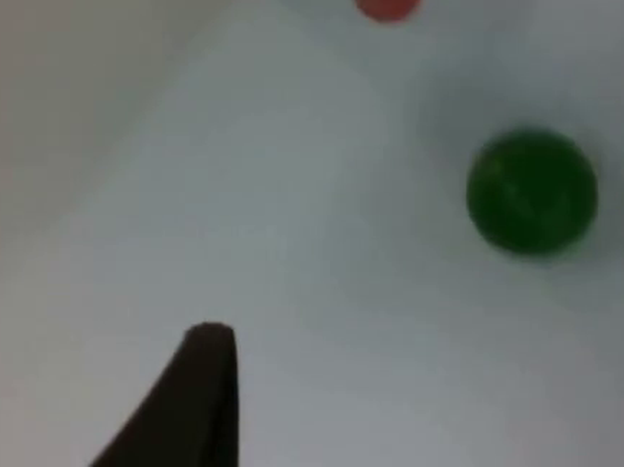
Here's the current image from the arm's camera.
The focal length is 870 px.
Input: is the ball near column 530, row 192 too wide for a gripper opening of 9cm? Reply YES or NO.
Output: NO
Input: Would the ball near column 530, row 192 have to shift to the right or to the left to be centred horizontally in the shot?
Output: left
